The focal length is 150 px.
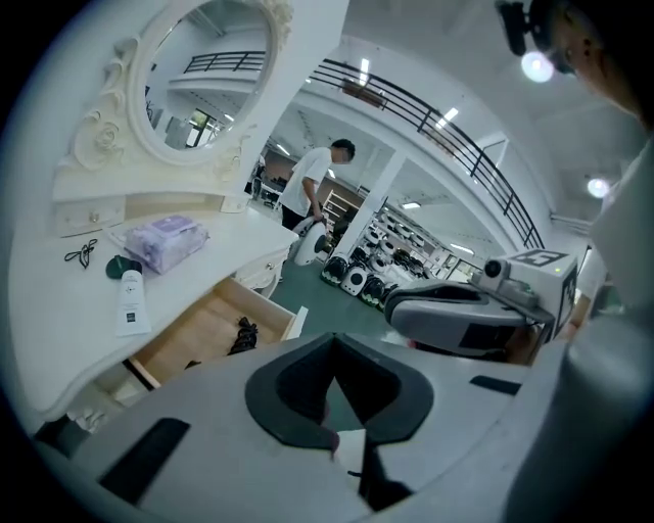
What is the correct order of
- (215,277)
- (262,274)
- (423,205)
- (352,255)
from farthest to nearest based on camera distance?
(423,205) > (352,255) > (262,274) > (215,277)

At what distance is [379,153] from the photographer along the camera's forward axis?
2771mm

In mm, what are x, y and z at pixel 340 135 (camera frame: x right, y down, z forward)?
(251, -2736, 2847)

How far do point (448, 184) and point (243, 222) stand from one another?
10.060 ft

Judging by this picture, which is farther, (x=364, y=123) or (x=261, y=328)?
(x=364, y=123)

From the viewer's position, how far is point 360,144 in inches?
112.20

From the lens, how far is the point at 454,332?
0.238ft

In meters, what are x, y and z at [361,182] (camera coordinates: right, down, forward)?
(0.925, -2.253, 4.163)

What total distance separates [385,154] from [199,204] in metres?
3.29

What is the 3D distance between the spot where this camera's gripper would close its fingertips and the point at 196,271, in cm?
32.4

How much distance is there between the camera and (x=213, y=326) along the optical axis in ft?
1.02

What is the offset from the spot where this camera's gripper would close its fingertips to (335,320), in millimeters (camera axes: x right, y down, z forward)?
(64, 632, 1564)

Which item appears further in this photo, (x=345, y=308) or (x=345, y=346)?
(x=345, y=308)

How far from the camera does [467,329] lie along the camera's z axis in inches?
2.68

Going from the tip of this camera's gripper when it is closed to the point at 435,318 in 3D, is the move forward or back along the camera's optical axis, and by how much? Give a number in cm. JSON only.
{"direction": "back", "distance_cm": 3.1}

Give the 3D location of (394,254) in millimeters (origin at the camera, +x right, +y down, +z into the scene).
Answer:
(1265, -94, 2845)

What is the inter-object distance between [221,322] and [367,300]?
219.7cm

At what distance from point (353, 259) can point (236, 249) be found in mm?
2386

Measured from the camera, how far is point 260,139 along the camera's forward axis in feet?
2.12

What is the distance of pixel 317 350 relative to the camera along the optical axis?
8.5 cm

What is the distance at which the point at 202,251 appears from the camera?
1.047ft

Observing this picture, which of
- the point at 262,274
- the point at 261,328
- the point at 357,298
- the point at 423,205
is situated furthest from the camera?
the point at 423,205

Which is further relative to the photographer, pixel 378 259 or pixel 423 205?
pixel 423 205

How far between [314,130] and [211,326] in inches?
174.96

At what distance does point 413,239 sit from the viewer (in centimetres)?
265.3

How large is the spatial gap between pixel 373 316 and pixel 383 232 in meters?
1.52

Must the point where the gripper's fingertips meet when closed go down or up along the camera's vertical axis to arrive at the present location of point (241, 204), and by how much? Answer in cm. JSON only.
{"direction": "up", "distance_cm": 31.1}
